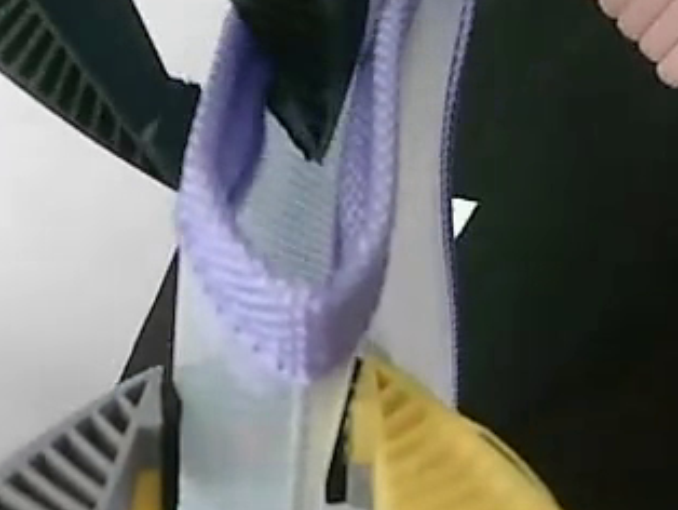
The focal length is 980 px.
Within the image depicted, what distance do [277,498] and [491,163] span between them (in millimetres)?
294

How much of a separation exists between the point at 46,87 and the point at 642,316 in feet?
0.694

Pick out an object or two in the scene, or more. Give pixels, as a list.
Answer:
- pink bead [663, 7]

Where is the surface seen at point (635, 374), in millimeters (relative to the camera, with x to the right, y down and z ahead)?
(82, 33, 293)

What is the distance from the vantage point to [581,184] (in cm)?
35.7

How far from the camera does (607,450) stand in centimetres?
28.6

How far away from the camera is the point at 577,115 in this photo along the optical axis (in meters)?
0.381

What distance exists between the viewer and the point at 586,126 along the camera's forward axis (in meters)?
0.374

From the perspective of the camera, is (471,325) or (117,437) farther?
(471,325)

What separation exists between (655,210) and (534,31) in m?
0.147

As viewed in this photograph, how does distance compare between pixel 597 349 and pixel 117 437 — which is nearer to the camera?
pixel 117 437

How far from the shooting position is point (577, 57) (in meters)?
0.403

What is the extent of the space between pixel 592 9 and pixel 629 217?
12.3 centimetres

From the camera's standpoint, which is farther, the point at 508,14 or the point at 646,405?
the point at 508,14

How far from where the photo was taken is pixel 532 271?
35.3 centimetres

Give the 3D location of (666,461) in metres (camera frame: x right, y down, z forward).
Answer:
(0.083, 0.052, 0.270)

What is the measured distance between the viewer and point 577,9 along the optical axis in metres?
0.423

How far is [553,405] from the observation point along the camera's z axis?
0.311 m
